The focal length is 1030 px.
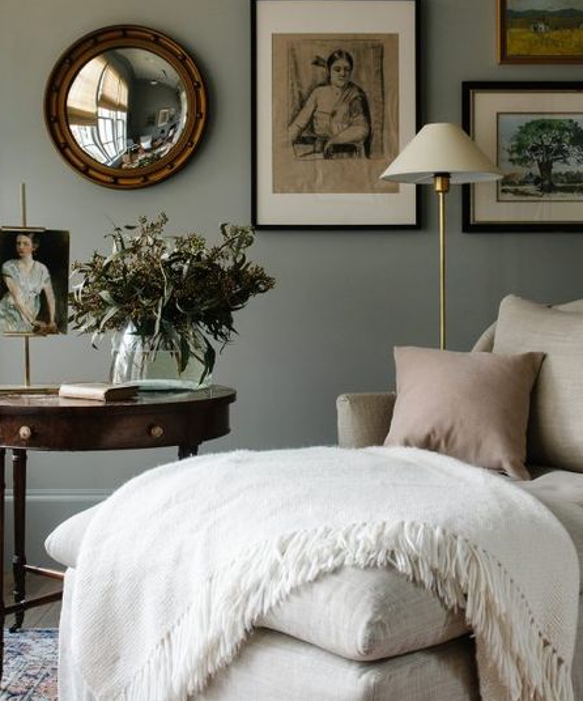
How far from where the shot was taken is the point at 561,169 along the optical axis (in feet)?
11.3

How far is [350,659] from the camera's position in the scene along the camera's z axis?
1.52 metres

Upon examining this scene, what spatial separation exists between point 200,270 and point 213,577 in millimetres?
1112

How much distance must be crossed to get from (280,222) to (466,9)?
95 cm

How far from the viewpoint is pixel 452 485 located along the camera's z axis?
6.31 feet

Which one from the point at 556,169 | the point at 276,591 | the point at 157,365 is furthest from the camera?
the point at 556,169

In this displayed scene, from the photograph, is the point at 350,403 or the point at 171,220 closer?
the point at 350,403

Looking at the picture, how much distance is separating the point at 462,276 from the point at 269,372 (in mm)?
736

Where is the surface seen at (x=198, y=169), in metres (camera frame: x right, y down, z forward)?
(-0.32, -0.61, 3.51)

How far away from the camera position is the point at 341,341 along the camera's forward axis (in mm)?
3526

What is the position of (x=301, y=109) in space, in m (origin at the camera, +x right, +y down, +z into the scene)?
(0.03, -0.81, 3.47)

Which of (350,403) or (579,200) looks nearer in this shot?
(350,403)

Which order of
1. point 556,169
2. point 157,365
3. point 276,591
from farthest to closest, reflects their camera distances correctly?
point 556,169, point 157,365, point 276,591

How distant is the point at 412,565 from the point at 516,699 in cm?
28

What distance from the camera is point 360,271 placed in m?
3.50

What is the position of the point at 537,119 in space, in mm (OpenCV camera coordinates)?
(835, -782, 3449)

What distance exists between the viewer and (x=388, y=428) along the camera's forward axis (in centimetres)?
277

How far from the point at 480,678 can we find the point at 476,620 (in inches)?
4.1

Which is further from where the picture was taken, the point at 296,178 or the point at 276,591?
the point at 296,178

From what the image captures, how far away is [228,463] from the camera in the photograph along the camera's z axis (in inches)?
82.6

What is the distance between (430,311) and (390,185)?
0.45 m

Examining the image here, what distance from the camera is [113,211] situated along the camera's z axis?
3.54 m

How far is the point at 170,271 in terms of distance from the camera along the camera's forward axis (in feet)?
8.57
